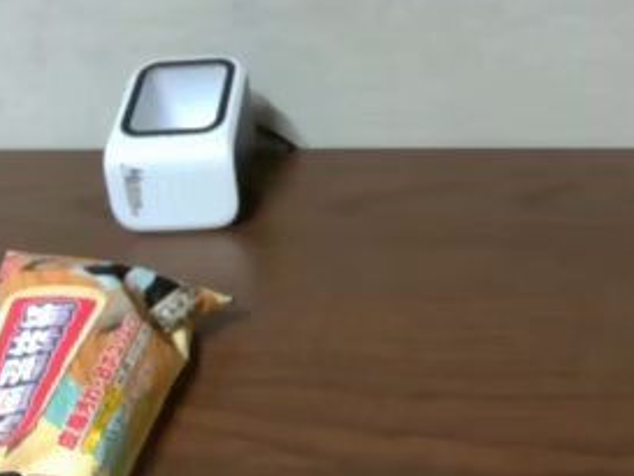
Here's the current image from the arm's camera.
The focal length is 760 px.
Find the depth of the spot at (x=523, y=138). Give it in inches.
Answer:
approximately 23.3 in
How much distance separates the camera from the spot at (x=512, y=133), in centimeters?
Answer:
approximately 59.1 cm
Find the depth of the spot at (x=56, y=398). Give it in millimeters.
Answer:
approximately 322 mm
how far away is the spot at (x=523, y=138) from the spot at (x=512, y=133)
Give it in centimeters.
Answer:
approximately 1.0 cm
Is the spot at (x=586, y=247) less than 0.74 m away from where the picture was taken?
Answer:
yes
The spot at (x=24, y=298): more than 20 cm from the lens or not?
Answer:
yes
